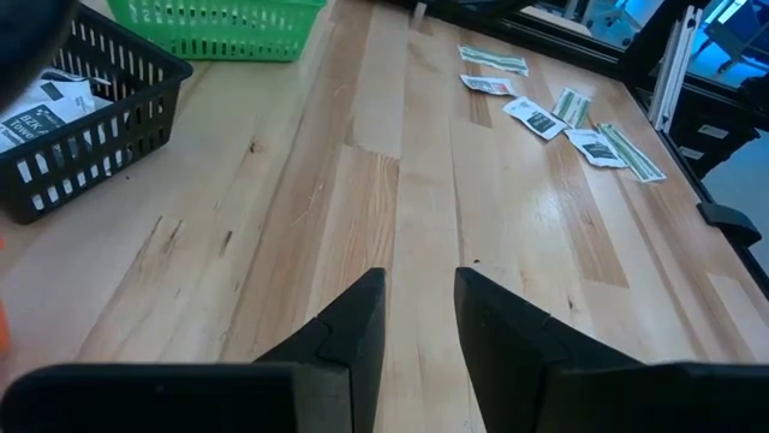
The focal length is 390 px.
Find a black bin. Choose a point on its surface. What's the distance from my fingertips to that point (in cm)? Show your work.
Where the fingertips would meet: pixel (423, 288), depth ≈ 11.0 cm
Black bin: pixel (60, 164), depth ≈ 17.5 cm
Ahead = object depth - fingertip depth = 17.5 - 11.0 = 6.5 cm
Right of the fingertips ≈ -15.8 cm
Down from the fingertips ≈ -4.5 cm
Straight-line distance = sqrt(ahead^2 + right^2 + down^2) = sqrt(6.5^2 + (-15.8)^2 + (-4.5)^2) = 17.7 cm
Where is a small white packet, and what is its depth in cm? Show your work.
Position in the image: (522, 108)
Edge pixels: (511, 102), (557, 133)
Apparent size = sqrt((557 - 511)^2 + (133 - 102)^2) = 55 px
True size ≈ 5.7 cm
Distance from the camera = focal length * true size / apparent size = 390 * 5.7 / 55 = 40.4 cm
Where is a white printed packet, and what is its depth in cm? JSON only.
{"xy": [495, 85], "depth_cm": 42.5}
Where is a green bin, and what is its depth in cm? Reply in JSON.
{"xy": [204, 29], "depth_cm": 28.5}
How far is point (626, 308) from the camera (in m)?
0.266
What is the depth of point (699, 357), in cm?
25.6
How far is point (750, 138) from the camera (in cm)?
59.1
